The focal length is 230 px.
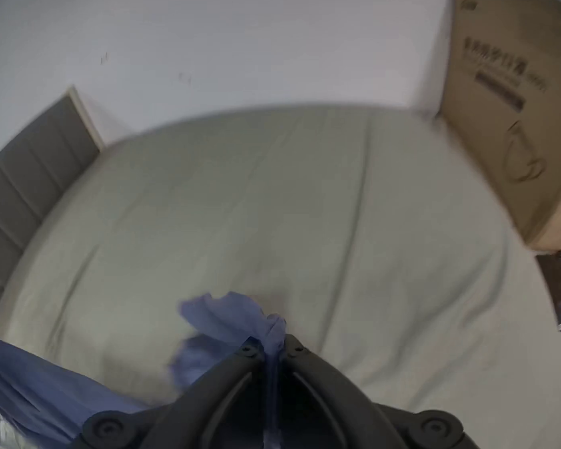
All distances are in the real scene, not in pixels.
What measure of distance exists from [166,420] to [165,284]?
12.70 inches

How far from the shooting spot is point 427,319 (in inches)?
9.27

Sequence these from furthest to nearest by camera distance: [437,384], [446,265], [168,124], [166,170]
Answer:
[168,124]
[166,170]
[446,265]
[437,384]

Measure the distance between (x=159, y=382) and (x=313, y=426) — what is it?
0.273 meters

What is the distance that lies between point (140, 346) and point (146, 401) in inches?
3.26

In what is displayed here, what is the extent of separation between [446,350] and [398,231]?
0.627 ft

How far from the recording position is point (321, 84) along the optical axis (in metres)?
0.674

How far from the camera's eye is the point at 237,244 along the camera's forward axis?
1.165 feet

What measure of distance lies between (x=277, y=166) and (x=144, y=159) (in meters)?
0.478

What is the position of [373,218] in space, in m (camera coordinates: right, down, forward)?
(0.153, -0.011, 0.354)

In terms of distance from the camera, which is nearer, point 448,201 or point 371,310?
point 371,310

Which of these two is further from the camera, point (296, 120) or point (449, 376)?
point (296, 120)

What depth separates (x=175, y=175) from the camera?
0.531m

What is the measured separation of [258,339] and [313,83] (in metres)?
0.795

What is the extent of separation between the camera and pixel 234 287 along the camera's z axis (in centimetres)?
30.5

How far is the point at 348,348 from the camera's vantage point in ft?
0.763

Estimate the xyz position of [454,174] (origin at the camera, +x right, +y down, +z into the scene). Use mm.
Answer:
(391, -120, 410)

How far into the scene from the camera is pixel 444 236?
312mm

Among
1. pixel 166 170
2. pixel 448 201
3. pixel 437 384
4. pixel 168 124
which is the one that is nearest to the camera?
pixel 437 384

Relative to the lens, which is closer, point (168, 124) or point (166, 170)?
point (166, 170)

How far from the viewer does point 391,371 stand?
205 mm

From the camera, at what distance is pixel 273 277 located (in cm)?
30.9

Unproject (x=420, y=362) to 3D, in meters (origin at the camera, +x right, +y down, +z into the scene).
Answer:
(0.169, 0.158, 0.204)
